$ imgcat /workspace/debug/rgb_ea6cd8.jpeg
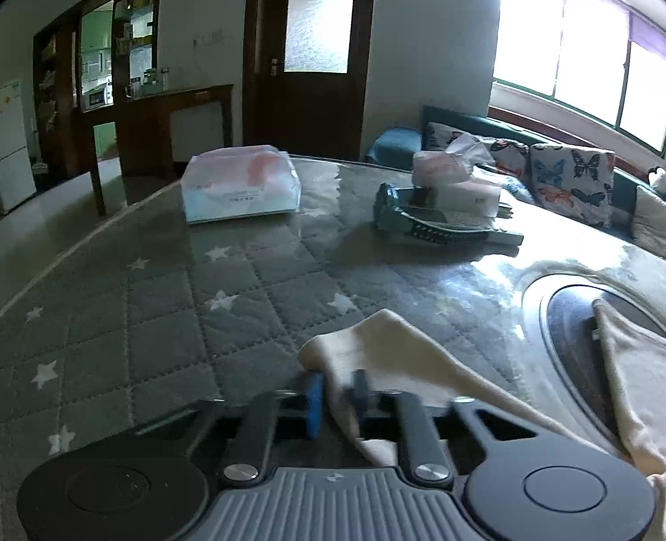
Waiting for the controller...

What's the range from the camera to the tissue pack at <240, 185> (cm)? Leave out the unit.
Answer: 31.1
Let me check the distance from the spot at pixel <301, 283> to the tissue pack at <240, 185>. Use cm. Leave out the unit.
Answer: 13.3
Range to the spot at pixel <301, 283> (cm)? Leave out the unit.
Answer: 24.7
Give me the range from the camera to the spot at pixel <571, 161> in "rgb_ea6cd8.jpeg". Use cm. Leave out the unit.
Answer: 147.0
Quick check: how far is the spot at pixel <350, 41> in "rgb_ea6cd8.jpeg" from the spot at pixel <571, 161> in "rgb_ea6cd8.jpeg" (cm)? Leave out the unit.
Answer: 161.1
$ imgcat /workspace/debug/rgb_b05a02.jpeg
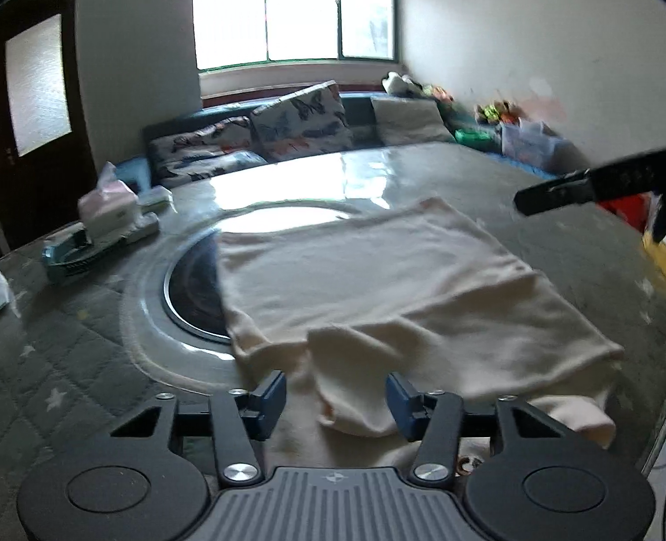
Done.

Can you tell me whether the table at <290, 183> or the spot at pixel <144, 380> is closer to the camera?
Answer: spot at pixel <144, 380>
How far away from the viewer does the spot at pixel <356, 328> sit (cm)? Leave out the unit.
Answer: 18.8
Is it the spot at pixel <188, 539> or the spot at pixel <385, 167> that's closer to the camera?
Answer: spot at pixel <188, 539>
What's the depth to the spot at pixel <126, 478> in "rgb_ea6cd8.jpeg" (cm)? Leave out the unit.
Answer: 4.7
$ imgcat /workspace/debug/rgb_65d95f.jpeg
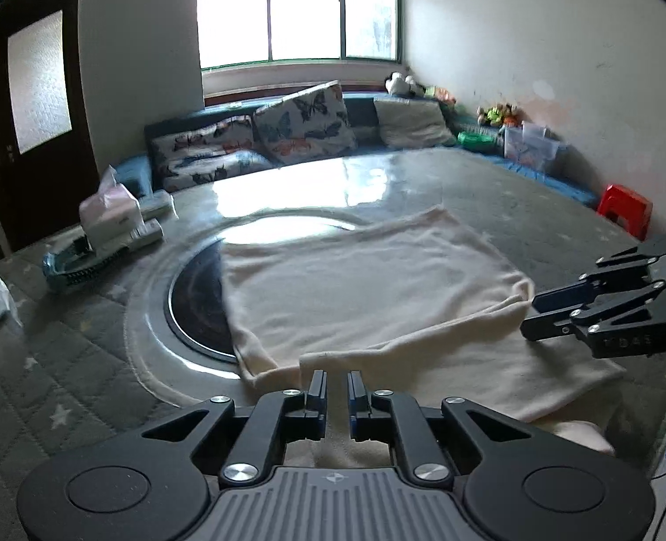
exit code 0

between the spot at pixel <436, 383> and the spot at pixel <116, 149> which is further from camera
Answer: spot at pixel <116, 149>
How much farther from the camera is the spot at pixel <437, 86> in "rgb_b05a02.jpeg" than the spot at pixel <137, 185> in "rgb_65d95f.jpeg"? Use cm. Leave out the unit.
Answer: 148.7
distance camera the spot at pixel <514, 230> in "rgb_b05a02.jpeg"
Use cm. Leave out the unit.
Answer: 36.8
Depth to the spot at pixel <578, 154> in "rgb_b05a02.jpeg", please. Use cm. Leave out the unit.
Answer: 166.4
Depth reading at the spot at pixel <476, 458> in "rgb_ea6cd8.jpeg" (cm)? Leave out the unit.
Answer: 6.1
